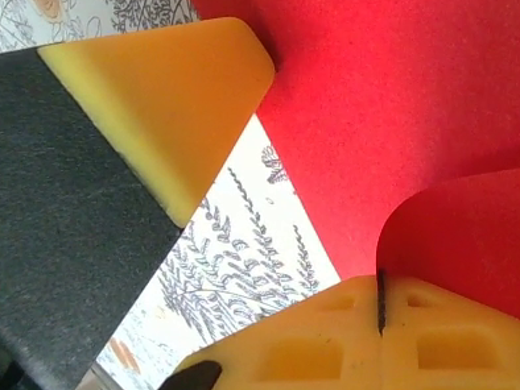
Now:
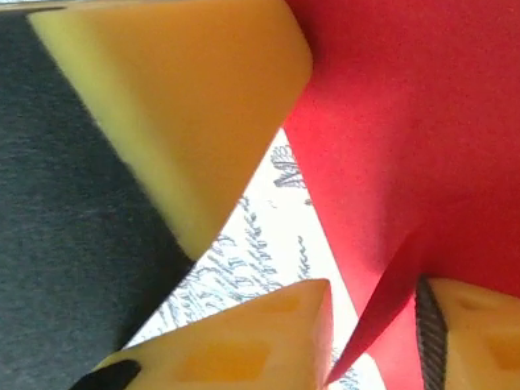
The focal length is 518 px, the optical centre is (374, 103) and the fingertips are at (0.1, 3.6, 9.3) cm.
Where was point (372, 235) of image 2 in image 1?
[352, 223]
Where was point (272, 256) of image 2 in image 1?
[276, 249]
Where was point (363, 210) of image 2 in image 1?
[340, 200]
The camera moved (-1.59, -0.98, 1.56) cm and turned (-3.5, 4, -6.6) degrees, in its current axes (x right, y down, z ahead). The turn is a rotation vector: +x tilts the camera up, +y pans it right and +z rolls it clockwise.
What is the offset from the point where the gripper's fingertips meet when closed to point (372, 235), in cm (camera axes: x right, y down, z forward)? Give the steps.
Same point in image 1: (352, 223)
Lens distortion: small
Without the rotation = (352, 223) rotated by (3.5, -4, 6.6) degrees = (304, 185)
Shift in x = 304 - 372 = -68 px
Pixels from centre = 304 - 374 = -70 px
Depth = (focal length * move right - pixels from centre * move ahead) / shift = (518 * (-1.59) - (-70) * 1.56) / (-68) = (-823.62 - (-109.2)) / (-68) = -714.42 / (-68) = 10.5 cm
Right of the camera = (x - centre x) * depth / focal length = (372 - 374) * 10.5 / 518 = 0.0 cm
Down from the camera = (y - centre y) * depth / focal length = (235 - 103) * 10.5 / 518 = 2.7 cm
From the fingertips = (right, down, depth) - fingertips = (0.0, 2.7, 10.5) - (0.1, 3.6, 9.3) = (-0.1, -0.9, 1.2) cm
Between the fingers? maybe
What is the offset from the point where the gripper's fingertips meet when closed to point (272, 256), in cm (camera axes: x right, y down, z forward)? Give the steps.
Same point in image 1: (276, 249)
Lens distortion: small
Without the rotation = (276, 249) rotated by (3.5, -4, 6.6) degrees = (225, 203)
Shift in y = 203 - 256 = -53 px
Pixels from centre = 203 - 103 = 100 px
Depth = (focal length * move down - pixels from centre * move ahead) / shift = (518 * (-0.98) - 100 * 1.56) / (-53) = (-507.64 - 156) / (-53) = -663.64 / (-53) = 12.5 cm
Right of the camera = (x - centre x) * depth / focal length = (272 - 374) * 12.5 / 518 = -2.5 cm
Down from the camera = (y - centre y) * depth / focal length = (256 - 103) * 12.5 / 518 = 3.7 cm
From the fingertips = (right, down, depth) - fingertips = (-2.5, 3.7, 12.5) - (0.1, 3.6, 9.3) = (-2.6, 0.1, 3.2) cm
Between the fingers? no
